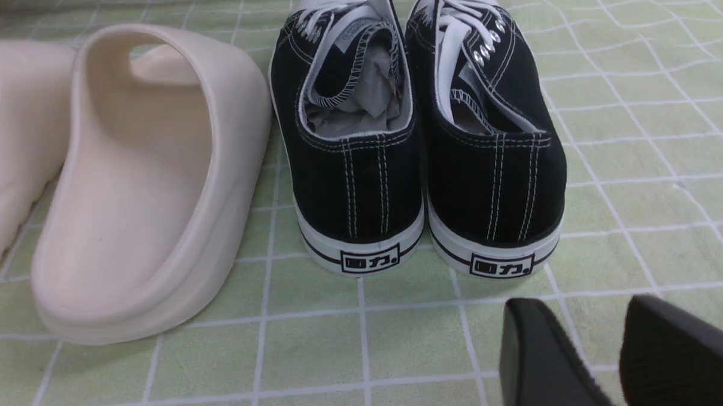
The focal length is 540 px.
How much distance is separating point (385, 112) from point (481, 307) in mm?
110

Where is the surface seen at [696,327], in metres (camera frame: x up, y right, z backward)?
(-0.023, 0.063, -0.102)

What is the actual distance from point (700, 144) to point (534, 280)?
4.94 inches

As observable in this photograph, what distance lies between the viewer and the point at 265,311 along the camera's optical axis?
307 mm

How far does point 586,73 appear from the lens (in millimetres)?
373

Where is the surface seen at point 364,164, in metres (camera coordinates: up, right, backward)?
(0.017, 0.001, -0.241)

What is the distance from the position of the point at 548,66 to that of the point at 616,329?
216 mm

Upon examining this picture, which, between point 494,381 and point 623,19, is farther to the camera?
point 623,19

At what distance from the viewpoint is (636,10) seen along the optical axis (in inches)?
16.03

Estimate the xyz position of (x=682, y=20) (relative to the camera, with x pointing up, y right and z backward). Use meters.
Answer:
(0.128, 0.223, -0.382)

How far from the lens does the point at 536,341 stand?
0.306 ft

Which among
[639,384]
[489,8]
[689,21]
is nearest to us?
[639,384]

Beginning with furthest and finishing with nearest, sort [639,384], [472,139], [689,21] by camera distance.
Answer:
[689,21] > [472,139] > [639,384]

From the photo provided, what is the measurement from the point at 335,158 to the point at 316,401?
119 millimetres

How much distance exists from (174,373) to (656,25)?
38.7cm

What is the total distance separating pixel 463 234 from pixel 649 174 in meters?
0.12

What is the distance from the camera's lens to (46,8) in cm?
53.0

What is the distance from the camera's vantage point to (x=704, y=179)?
0.28 meters

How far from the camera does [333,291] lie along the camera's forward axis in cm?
30.7

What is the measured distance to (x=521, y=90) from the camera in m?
0.26

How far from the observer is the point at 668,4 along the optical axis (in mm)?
400

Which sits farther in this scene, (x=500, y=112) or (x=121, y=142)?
(x=121, y=142)
